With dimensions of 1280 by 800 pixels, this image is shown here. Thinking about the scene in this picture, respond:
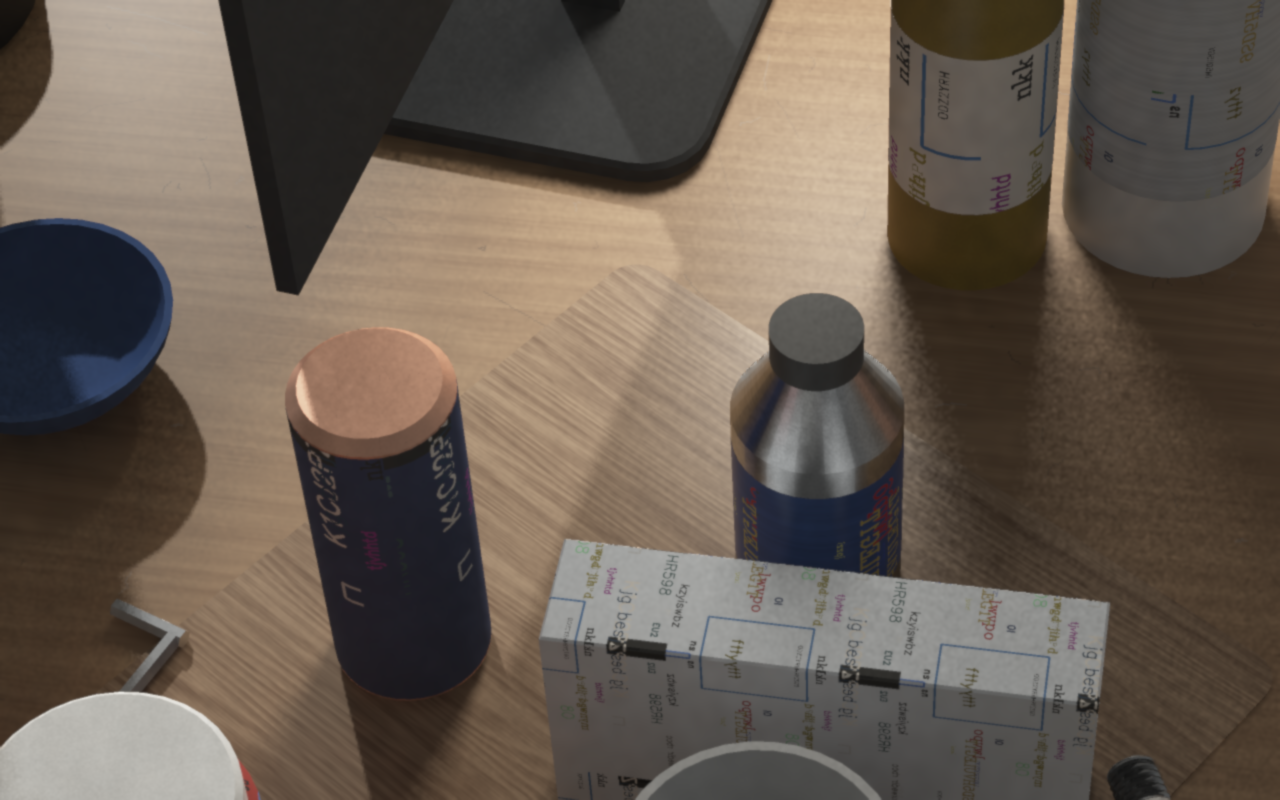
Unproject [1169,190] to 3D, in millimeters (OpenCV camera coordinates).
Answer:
(190, -75, 1112)

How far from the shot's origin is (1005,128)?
1086 mm

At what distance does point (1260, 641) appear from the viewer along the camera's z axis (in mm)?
1036

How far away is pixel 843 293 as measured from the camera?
1149mm

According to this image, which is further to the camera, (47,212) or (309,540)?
(47,212)

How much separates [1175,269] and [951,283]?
0.270 ft

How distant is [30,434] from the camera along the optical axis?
110.2cm

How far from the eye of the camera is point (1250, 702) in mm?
1019

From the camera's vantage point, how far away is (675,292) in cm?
115.2

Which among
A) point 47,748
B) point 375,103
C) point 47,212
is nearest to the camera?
point 47,748

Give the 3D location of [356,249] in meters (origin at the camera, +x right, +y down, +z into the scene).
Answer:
(-0.107, -0.057, 1.176)

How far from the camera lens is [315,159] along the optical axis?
1.020m

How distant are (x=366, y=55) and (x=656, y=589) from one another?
8.75 inches

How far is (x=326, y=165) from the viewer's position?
3.382 feet

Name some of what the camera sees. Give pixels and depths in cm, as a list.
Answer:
- can [391, 510]: 95.6 cm
- bottle [818, 446]: 97.8 cm

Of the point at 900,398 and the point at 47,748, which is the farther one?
the point at 900,398

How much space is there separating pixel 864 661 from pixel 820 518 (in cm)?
8.1

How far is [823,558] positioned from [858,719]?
86mm
